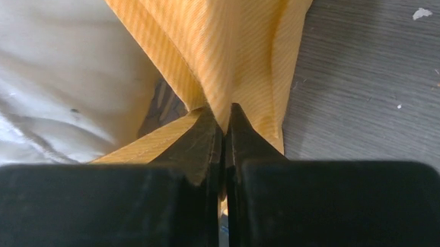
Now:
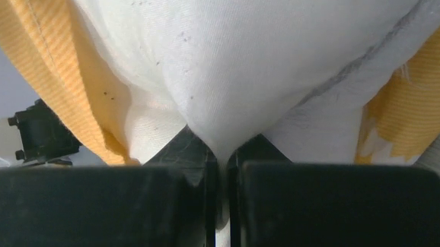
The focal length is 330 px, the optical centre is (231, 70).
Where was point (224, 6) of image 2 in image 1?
out of view
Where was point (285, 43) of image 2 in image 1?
out of view
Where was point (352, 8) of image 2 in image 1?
out of view
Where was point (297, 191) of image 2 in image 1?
on the gripper
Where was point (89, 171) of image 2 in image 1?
on the gripper
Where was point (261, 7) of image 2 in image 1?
out of view
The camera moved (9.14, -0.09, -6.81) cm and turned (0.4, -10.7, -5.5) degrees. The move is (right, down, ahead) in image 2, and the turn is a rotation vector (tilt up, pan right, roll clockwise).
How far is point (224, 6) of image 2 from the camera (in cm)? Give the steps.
In image 1: out of view, so can't triangulate
Depth by eye ≈ 9.8 cm
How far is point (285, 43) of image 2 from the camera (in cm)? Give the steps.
In image 1: out of view, so can't triangulate
Depth by eye ≈ 10.1 cm
